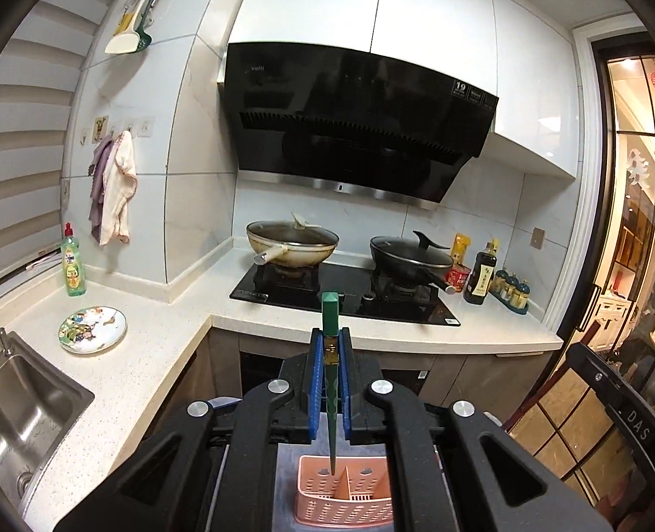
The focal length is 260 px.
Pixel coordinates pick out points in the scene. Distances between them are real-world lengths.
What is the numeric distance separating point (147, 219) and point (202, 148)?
29.0 cm

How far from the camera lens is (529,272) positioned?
40.48 inches

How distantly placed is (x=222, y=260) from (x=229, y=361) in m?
0.446

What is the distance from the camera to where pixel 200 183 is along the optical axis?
756 millimetres

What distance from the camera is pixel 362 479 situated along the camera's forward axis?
28.1 centimetres

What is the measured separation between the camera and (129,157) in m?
0.501

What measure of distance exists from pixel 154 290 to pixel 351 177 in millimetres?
833

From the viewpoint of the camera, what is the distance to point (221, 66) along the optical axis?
619 mm

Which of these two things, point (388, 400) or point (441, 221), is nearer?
point (388, 400)

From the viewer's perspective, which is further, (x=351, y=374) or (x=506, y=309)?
(x=506, y=309)

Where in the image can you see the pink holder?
(344, 498)

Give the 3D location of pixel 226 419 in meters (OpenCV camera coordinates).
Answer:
(-0.031, 0.046, 0.065)

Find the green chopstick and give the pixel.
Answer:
(330, 399)

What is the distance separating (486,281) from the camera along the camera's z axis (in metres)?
0.965

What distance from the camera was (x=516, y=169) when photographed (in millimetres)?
1082

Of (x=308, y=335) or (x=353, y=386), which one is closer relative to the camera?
(x=353, y=386)

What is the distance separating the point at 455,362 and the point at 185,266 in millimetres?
922

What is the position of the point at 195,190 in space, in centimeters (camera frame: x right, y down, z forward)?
(-41.4, -23.7, 72.8)

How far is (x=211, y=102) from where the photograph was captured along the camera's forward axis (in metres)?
0.662
